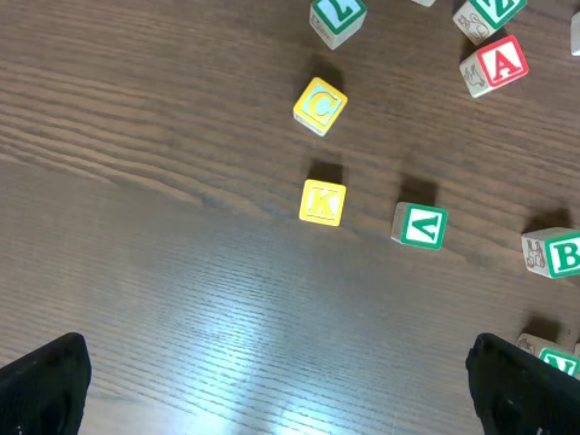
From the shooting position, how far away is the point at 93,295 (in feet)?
1.08

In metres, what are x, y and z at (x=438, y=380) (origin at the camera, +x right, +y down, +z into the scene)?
(0.123, 0.135, 0.329)

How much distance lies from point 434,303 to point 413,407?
0.09m

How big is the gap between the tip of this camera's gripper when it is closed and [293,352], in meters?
0.25

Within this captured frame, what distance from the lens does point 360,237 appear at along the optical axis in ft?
1.06

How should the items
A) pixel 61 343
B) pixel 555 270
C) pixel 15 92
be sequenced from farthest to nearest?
pixel 15 92 > pixel 555 270 > pixel 61 343

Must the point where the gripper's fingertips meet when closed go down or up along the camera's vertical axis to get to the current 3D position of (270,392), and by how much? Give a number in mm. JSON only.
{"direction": "down", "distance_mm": 115}

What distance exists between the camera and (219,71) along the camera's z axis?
31.5cm

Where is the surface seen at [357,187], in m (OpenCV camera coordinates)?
(0.054, -0.024, 0.319)

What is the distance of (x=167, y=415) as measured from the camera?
0.34 metres

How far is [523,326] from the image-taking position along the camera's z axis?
32.5 cm

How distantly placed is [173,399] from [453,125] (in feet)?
1.07

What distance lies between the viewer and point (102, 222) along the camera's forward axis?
0.32 m

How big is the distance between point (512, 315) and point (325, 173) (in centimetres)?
19.2

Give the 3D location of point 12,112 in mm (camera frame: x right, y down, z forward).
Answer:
(-234, -88, 319)

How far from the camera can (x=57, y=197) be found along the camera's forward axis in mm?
323

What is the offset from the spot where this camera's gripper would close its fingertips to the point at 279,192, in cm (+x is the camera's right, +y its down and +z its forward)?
(-0.4, -5.4, 22.5)

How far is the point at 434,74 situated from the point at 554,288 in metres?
0.20

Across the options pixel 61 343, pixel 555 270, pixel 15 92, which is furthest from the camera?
pixel 15 92

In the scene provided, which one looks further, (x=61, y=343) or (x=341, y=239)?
(x=341, y=239)

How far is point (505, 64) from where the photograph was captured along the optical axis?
28.2 cm

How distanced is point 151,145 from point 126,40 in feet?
0.29

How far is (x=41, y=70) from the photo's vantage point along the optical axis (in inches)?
12.46

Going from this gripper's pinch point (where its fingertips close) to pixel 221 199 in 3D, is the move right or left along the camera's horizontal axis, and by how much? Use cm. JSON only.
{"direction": "left", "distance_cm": 5.2}

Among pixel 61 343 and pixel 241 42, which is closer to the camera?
pixel 61 343

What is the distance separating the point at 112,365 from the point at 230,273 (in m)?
0.13
